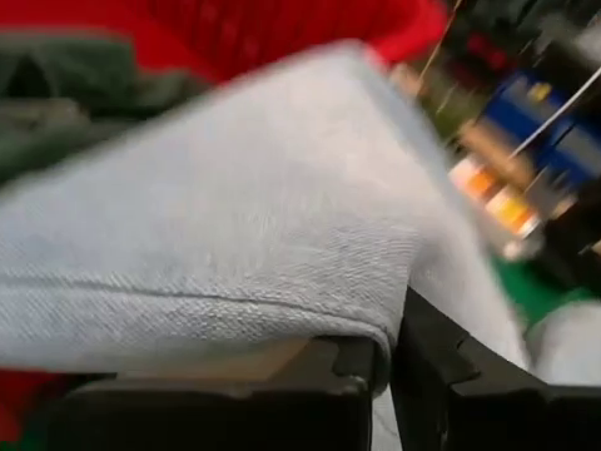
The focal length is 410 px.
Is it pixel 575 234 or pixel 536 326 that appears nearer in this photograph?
pixel 536 326

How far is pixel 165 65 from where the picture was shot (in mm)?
449

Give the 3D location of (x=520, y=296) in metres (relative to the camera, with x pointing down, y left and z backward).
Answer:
(0.084, -0.260, -0.458)

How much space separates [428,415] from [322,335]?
22mm

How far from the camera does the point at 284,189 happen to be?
103 millimetres

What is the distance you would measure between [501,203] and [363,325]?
484 mm

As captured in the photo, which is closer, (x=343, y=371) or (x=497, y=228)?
(x=343, y=371)

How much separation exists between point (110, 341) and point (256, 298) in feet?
0.096

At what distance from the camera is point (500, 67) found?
8.631 feet

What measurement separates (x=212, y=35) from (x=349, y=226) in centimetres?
43.6

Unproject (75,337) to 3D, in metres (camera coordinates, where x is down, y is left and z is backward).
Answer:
(0.022, 0.044, -0.082)

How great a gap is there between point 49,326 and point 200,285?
0.031 m

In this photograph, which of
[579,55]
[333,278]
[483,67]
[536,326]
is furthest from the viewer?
[483,67]

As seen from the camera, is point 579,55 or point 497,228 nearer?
point 497,228

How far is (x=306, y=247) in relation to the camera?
89 millimetres

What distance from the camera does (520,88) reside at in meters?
2.303

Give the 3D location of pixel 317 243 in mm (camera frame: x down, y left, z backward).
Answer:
(4, -4, -90)

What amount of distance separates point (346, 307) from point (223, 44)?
1.459 ft

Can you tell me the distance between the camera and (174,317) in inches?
3.11

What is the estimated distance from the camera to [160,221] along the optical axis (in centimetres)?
9.7

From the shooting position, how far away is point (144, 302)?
0.266 feet

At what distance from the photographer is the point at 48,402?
0.232 metres

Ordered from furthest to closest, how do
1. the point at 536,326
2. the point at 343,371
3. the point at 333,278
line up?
the point at 536,326 > the point at 333,278 > the point at 343,371
